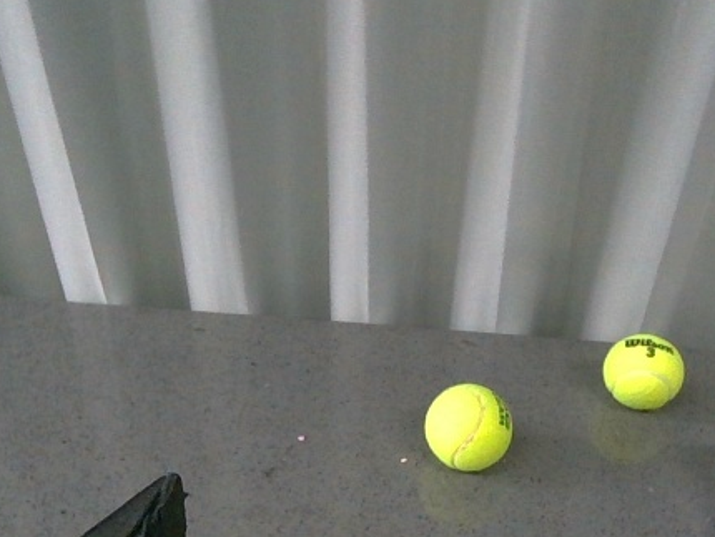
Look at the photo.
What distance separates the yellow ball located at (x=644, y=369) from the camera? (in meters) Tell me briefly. About 0.580 metres.
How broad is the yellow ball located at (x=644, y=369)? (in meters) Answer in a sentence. I'd estimate 0.068 metres.
